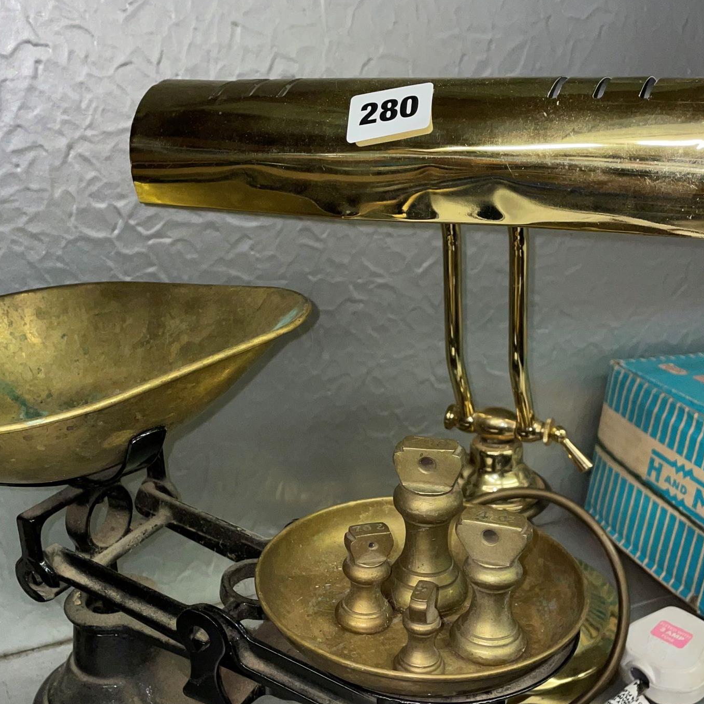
**Question:** What's the biggest dimension of the brass bell weight located at (427, 521)?
**Answer:** roughly 0.076 m

**Question:** real length of the round brass weighing pan located at (369, 658)?
**Answer:** roughly 0.142 m

**Question:** Camera-to-white electrical plug range?
**Answer:** roughly 0.682 m

